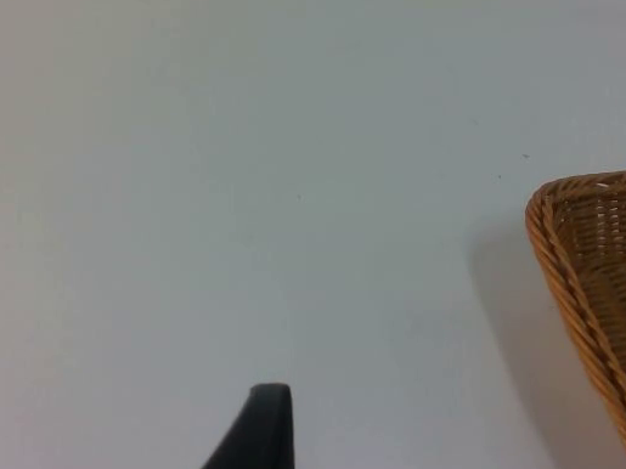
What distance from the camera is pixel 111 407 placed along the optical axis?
438 mm

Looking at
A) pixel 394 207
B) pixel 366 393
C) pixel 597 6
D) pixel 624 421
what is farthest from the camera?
pixel 597 6

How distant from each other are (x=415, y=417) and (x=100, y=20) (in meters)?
0.486

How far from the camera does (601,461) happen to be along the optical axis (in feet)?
1.333

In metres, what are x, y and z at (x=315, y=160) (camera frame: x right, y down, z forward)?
(0.002, -0.056, 0.566)

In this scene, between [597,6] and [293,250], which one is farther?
[597,6]

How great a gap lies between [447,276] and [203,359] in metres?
0.166

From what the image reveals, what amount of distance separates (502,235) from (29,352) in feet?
1.039

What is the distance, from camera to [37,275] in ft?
1.652

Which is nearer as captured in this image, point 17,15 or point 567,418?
point 567,418

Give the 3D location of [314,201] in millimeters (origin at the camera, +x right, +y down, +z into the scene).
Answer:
(1, -24, 540)

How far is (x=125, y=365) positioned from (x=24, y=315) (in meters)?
0.081

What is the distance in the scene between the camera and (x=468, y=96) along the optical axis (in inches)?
24.00

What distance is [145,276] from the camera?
1.639ft

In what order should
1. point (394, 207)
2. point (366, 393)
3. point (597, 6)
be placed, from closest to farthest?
point (366, 393), point (394, 207), point (597, 6)

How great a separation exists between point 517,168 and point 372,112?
0.124 meters

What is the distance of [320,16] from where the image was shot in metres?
0.693

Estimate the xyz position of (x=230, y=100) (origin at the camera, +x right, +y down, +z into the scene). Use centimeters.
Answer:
(-6.9, -11.2, 61.8)

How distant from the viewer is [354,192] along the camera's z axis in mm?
544

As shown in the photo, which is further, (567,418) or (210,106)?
(210,106)

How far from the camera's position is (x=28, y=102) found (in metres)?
0.626

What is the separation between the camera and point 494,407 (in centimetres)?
42.8

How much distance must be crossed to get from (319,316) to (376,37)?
0.305 metres
